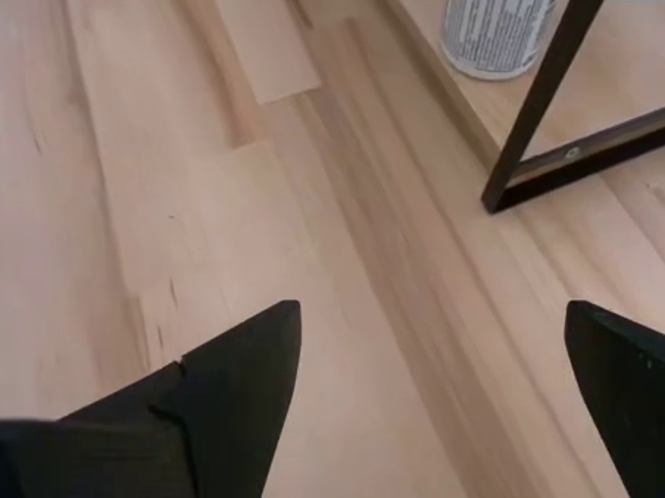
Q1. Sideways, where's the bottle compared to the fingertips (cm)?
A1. Should be 3.5 cm to the right.

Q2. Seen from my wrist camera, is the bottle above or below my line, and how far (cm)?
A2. About 7.9 cm up.

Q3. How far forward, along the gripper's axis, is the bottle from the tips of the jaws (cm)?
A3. Around 12.8 cm to go.

